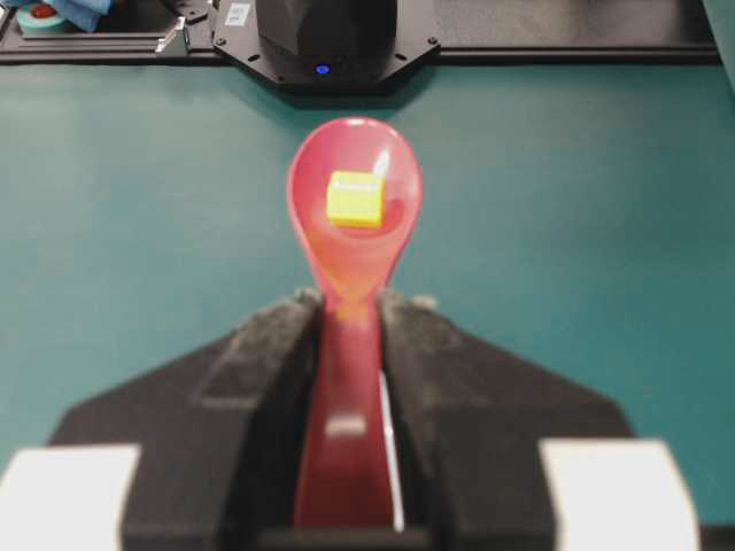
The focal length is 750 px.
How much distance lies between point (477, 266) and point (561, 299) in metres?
0.06

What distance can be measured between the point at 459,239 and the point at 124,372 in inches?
9.91

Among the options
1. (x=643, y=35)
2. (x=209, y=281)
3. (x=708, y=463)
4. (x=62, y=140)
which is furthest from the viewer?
(x=643, y=35)

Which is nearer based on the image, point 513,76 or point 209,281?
point 209,281

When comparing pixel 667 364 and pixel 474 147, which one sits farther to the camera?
pixel 474 147

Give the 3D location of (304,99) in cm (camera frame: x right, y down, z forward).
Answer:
(-5.1, -16.4, 65.4)

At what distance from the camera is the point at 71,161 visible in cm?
59.0

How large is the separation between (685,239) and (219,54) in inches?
16.93

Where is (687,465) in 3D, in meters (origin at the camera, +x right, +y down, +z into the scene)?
(0.190, 0.105, 0.436)

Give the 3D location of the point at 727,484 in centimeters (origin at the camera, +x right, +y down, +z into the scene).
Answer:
(21.0, 11.4, 42.9)

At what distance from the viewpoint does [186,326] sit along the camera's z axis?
0.49m

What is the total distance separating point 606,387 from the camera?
0.47 m

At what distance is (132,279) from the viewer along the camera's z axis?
51.2 cm

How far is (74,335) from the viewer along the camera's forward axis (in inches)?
18.87

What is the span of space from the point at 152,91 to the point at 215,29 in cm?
10.1

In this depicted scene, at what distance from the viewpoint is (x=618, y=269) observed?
0.54 metres

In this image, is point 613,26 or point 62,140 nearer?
point 62,140

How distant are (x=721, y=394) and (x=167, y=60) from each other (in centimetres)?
53.4

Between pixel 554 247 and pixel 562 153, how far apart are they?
11.1cm

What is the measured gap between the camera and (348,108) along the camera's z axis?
64.8 centimetres

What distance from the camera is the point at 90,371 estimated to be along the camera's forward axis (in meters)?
0.46

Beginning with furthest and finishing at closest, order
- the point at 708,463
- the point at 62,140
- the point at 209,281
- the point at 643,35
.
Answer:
the point at 643,35, the point at 62,140, the point at 209,281, the point at 708,463

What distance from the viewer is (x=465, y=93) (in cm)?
66.9
